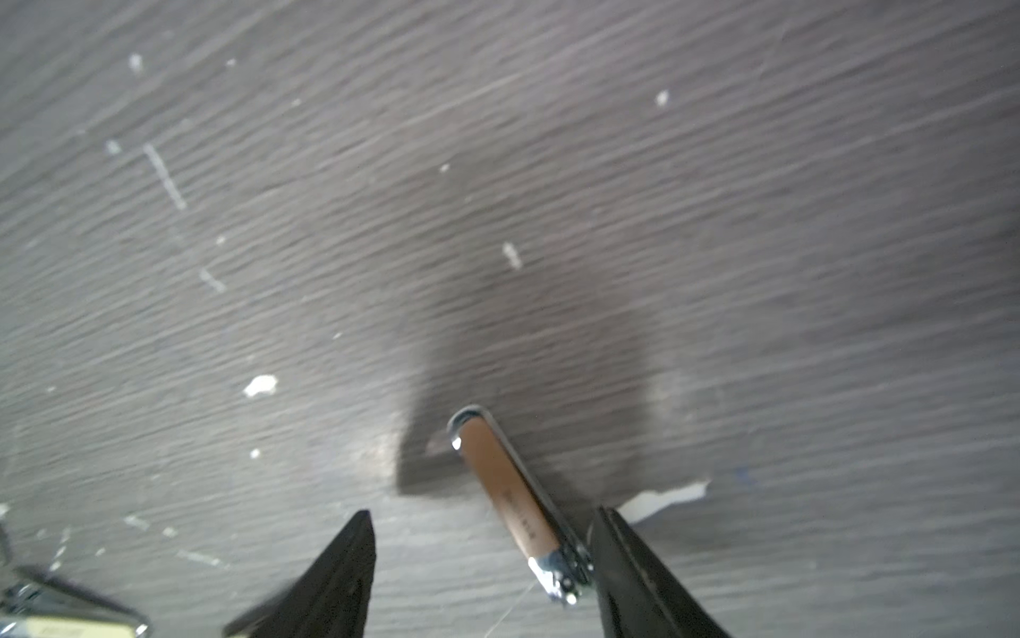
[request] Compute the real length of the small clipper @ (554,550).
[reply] It comes to about 0.055 m.
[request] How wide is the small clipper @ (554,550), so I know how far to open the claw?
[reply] 0.013 m or so.
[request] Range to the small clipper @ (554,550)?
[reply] It's about 0.095 m away.
